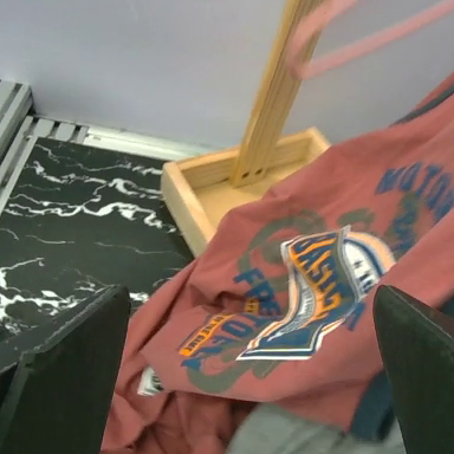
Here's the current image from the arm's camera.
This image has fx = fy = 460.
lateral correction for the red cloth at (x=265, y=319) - right
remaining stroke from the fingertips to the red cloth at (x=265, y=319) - 5.2 inches
